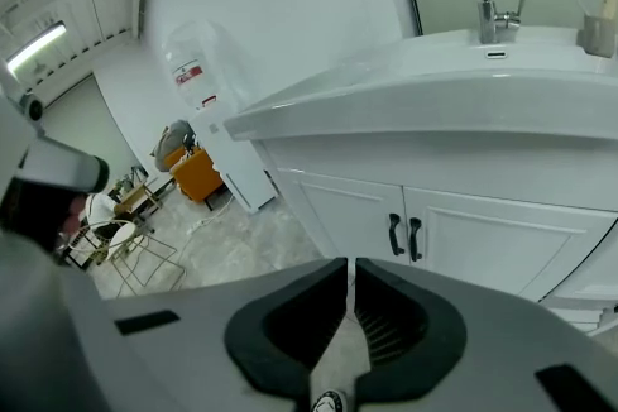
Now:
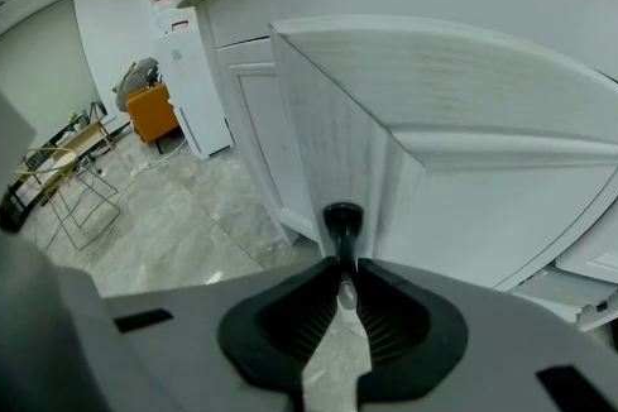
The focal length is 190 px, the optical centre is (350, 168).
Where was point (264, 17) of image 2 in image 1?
[322, 164]
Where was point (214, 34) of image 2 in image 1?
[274, 159]
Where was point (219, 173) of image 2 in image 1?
[271, 225]
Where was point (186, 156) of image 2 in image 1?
[236, 211]
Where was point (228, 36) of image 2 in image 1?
[289, 164]
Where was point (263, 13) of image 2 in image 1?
[321, 162]
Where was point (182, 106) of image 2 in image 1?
[228, 172]
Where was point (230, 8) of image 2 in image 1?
[288, 150]
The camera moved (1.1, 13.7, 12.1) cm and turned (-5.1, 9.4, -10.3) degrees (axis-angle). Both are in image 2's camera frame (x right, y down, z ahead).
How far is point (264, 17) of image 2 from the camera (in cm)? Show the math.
Match in image 1: (322, 164)
Lens distortion: too large to triangulate
Depth: about 18.5 cm
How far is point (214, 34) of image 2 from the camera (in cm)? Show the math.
Match in image 1: (274, 159)
Lens distortion: too large to triangulate
Depth: about 24.2 cm
